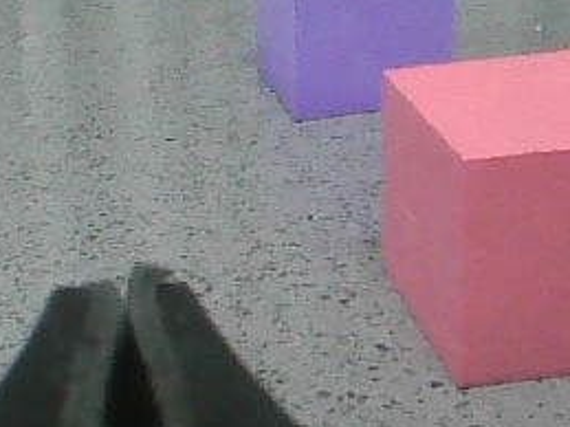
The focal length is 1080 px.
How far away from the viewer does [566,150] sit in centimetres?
24.3

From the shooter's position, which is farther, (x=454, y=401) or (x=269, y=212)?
(x=269, y=212)

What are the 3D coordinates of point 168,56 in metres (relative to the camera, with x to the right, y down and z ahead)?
(-0.052, -0.070, 0.480)

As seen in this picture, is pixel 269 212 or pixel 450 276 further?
pixel 269 212

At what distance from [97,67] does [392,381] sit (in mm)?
254

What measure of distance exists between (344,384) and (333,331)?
22mm

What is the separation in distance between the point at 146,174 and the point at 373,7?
0.341ft

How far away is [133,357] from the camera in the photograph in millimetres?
104

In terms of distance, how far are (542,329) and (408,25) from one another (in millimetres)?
170

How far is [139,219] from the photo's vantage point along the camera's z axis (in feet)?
1.123

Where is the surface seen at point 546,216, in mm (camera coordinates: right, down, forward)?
(56, 0, 249)

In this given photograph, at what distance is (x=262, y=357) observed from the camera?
27.5 centimetres

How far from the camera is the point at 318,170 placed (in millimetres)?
370

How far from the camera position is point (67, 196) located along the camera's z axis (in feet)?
1.173

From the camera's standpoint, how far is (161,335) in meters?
0.101

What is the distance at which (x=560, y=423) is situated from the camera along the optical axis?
0.836 feet

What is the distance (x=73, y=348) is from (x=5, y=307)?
0.690 feet

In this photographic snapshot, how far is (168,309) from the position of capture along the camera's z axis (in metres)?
0.107

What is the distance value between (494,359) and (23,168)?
18.7cm

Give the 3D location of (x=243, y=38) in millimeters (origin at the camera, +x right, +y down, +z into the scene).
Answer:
(-19, -81, 498)
